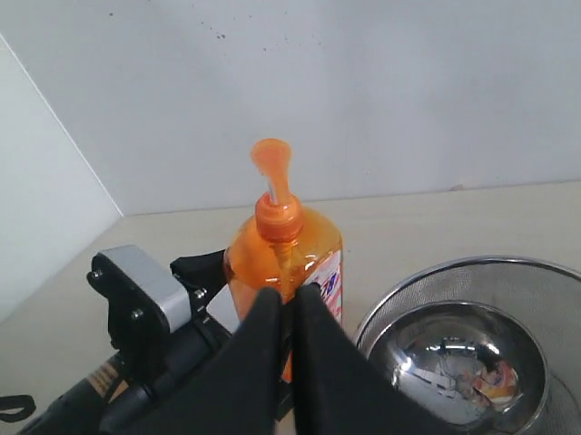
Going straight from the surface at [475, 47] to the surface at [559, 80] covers 10.3 centimetres.
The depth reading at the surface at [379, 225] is 69.2 centimetres.
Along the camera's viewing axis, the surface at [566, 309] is 38.1 centimetres out.
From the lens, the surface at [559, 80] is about 53.0 centimetres away.
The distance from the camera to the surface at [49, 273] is 95.1 centimetres.
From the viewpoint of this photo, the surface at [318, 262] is 35.1 centimetres away.
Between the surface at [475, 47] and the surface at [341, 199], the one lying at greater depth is the surface at [341, 199].
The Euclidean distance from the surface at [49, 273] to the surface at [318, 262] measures 80.6 centimetres.
